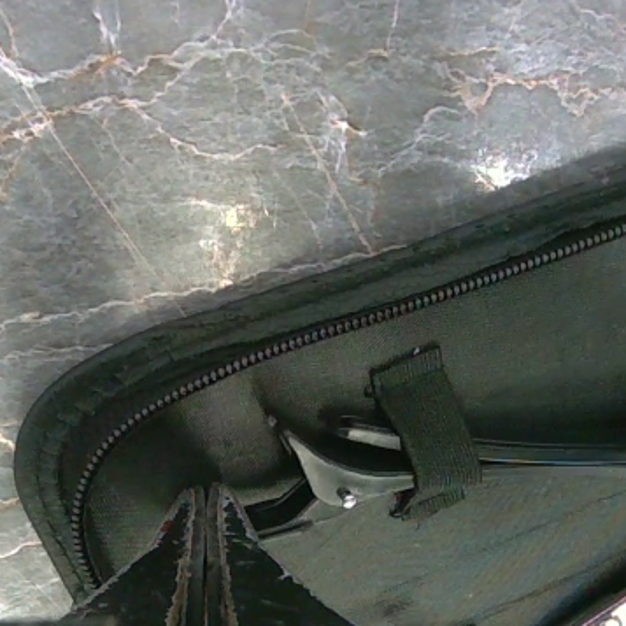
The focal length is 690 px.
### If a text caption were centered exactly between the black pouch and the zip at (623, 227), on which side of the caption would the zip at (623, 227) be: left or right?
right

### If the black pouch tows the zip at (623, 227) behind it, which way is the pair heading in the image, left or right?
left

